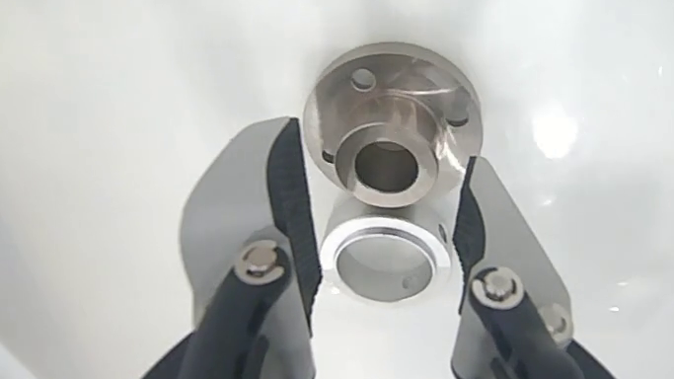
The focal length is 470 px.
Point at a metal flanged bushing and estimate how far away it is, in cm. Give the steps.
Position in the image: (392, 119)
Edges: (351, 192), (435, 55)
Apparent span = √((435 - 351)² + (192 - 55)²) = 161 px
Real span ≈ 4.7 cm
Depth = focal length × real span / apparent span = 470 × 4.7 / 161 = 13.7 cm
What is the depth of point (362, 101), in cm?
13.5
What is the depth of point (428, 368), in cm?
23.6
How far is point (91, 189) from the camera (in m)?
0.193
